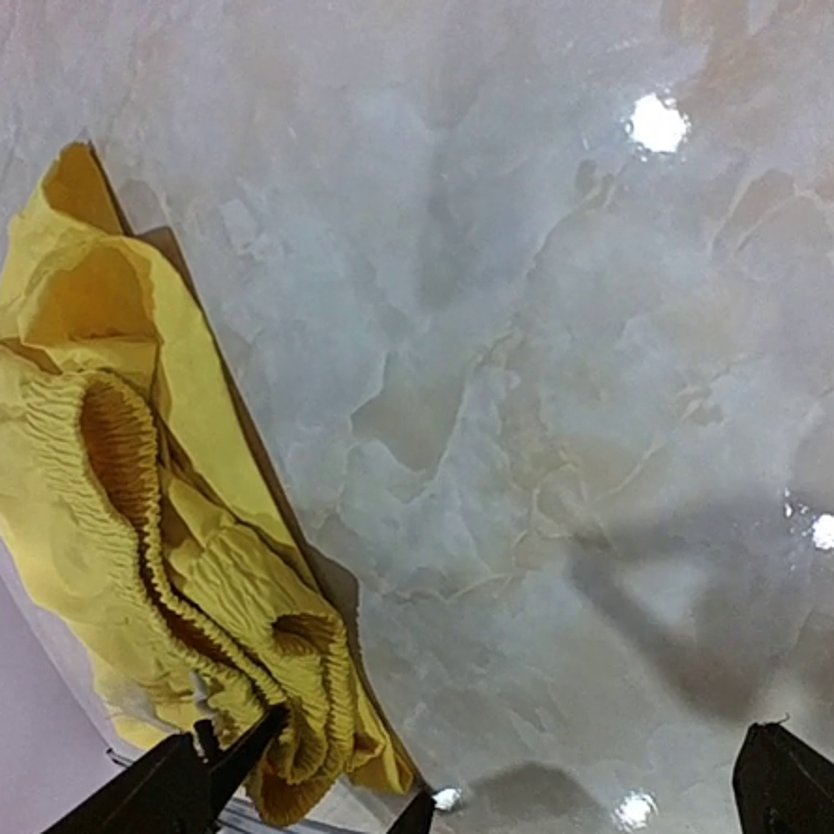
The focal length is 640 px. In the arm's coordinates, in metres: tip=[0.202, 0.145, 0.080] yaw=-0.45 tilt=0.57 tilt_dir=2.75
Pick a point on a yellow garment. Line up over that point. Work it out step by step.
Yellow garment: pixel (128, 495)
Spot straight below the gripper: (634, 549)
Error right in the picture: about -0.172 m
Error up in the picture: about -0.020 m, after correcting for the viewing angle (in raw pixels, the point is above the landing spot)
Picture right, in the arm's axes = (cos(yaw), sin(yaw)) = (cos(-0.45), sin(-0.45)) = (0.900, -0.435)
Picture up, in the arm's axes = (-sin(yaw), cos(yaw)) = (0.435, 0.900)
Move = error right * picture right + error up * picture up = -0.172 * (0.900, -0.435) + (-0.020) * (0.435, 0.900) = (-0.163, 0.057) m
New position = tip + move = (0.202, 0.145) + (-0.163, 0.057) = (0.039, 0.202) m
Length of the move = sqrt((-0.163)^2 + 0.057^2) = 0.173 m
Lined up already (within 0.02 m)? 0.173 >= 0.02, so no
